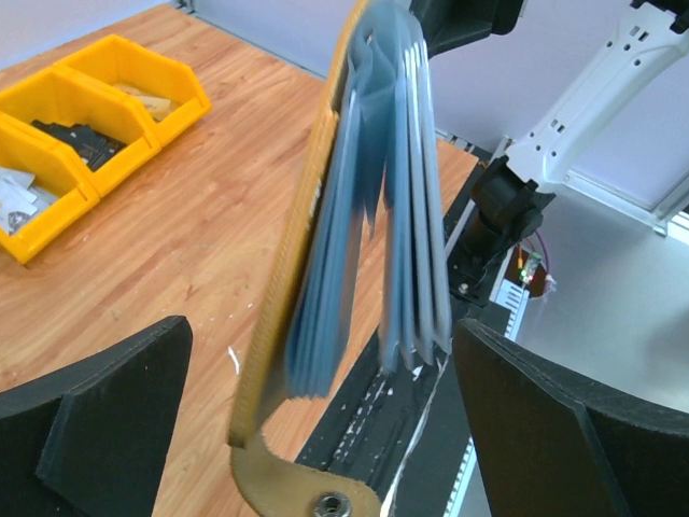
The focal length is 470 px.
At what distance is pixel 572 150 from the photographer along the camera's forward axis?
518 mm

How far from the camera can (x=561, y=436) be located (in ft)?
0.26

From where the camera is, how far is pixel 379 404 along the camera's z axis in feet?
1.64

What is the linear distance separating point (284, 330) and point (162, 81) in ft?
2.39

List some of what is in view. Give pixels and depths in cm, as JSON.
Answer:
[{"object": "end yellow bin", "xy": [48, 226], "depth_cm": 50.1}]

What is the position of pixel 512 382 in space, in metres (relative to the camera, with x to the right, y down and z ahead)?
(0.036, 0.026, 0.100)

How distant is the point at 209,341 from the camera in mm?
500

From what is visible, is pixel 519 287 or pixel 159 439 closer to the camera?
pixel 159 439

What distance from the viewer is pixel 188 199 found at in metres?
0.62

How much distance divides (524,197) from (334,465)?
0.36 m

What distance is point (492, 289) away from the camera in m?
0.64

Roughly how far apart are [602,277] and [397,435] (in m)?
0.42

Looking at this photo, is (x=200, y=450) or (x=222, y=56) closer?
(x=200, y=450)

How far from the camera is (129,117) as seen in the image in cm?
60.1

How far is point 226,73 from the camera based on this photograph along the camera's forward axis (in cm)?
82.2

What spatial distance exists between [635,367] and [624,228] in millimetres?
275

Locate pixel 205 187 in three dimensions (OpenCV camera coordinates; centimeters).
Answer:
(-19.5, -9.8, 63.8)

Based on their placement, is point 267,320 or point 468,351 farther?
point 468,351
